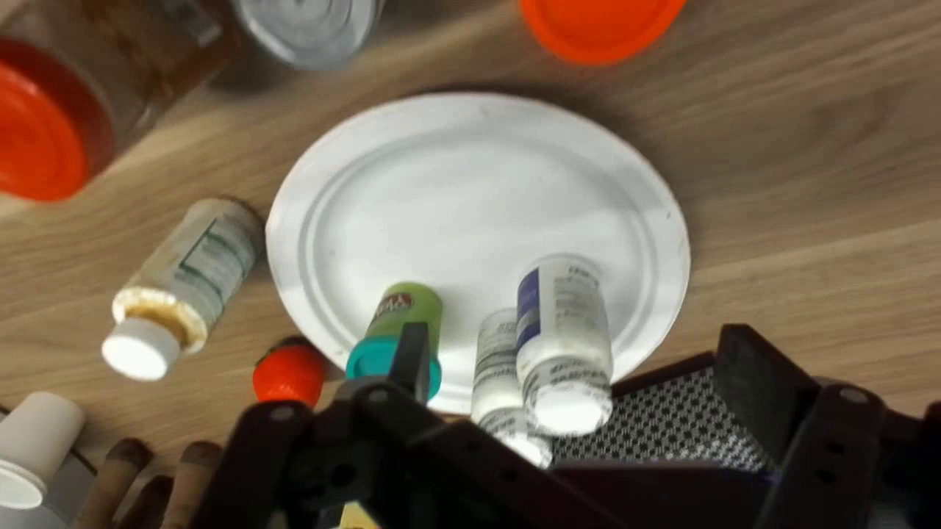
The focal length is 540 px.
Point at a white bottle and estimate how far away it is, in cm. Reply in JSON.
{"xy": [167, 306], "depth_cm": 23.3}
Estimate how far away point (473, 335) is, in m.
0.335
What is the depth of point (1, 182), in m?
0.160
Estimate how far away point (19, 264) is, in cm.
33.6
